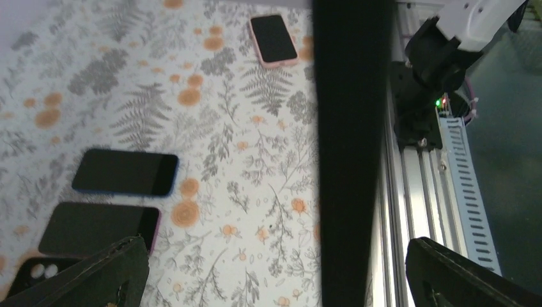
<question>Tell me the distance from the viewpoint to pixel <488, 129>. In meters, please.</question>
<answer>0.480 meters</answer>
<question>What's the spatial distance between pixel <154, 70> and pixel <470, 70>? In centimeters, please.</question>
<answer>62.4 centimeters</answer>
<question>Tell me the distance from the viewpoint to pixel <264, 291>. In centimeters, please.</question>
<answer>34.9 centimeters</answer>
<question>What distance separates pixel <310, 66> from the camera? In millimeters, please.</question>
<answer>545 millimeters</answer>
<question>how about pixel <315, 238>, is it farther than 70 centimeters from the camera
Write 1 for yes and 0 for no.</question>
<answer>0</answer>
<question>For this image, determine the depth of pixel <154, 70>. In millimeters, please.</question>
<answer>527 millimeters</answer>
